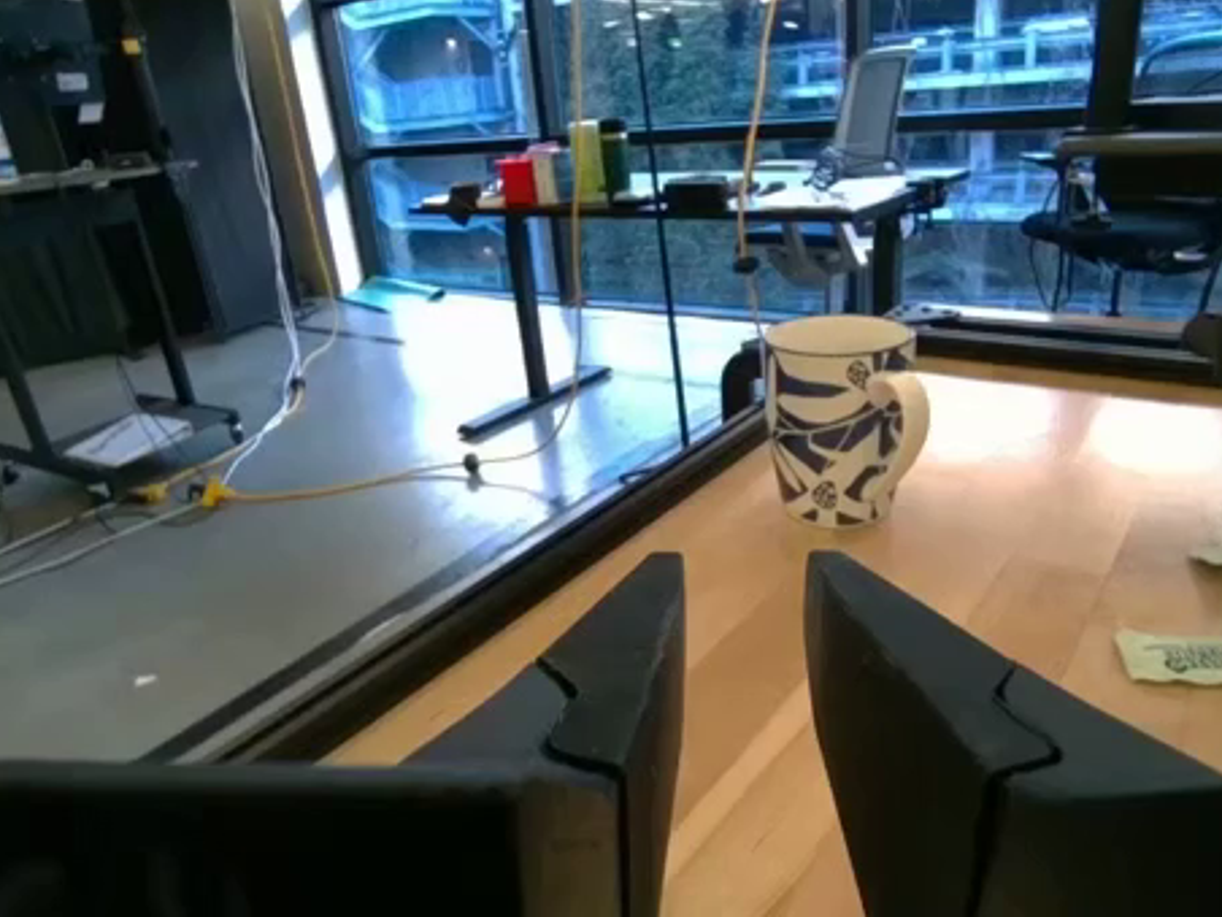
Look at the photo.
Seen from the camera, does reaching the white patterned cup @ <847, 404> from its left put the hand between the green packet @ <1209, 661> and the white patterned cup @ <847, 404>? no
If each half of the frame held a separate inventory, which half's inventory, right or left, would contain the green packet @ <1209, 661>? right
